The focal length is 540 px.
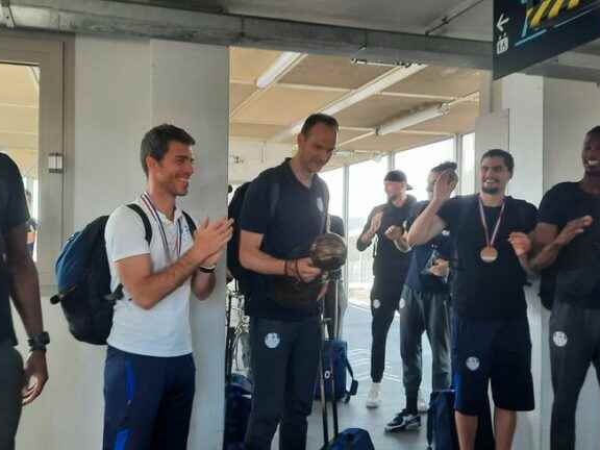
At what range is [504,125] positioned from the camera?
3.76m

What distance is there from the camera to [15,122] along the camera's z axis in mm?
3168

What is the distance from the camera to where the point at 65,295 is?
1963mm

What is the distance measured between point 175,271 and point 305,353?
0.86 m

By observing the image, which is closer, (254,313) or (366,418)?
(254,313)

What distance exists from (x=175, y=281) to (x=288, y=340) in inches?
28.6

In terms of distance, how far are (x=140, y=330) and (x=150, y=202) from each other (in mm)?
479

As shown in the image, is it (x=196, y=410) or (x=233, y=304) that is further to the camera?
(x=233, y=304)

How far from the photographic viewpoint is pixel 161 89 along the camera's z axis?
2834 millimetres

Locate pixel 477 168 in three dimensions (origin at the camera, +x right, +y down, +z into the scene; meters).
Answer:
(1.29, -0.41, 3.99)

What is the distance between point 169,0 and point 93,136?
0.83m

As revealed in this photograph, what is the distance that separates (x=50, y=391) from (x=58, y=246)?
0.80 meters

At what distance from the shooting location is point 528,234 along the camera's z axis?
2.98m

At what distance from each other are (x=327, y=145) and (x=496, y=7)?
3.47 ft

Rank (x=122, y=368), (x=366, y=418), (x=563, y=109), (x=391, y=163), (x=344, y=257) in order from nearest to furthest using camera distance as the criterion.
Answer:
1. (x=122, y=368)
2. (x=344, y=257)
3. (x=563, y=109)
4. (x=366, y=418)
5. (x=391, y=163)

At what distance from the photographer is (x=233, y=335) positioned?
12.9ft

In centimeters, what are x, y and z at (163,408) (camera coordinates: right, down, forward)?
(-51, 69, 200)

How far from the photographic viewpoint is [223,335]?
117 inches

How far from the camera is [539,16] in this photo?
2.23 meters

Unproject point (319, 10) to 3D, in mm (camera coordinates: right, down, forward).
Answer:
(103, -1161, 2934)

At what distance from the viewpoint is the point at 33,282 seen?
1738mm

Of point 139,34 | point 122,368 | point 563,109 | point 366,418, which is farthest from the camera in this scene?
point 366,418

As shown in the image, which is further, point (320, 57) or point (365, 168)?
point (365, 168)
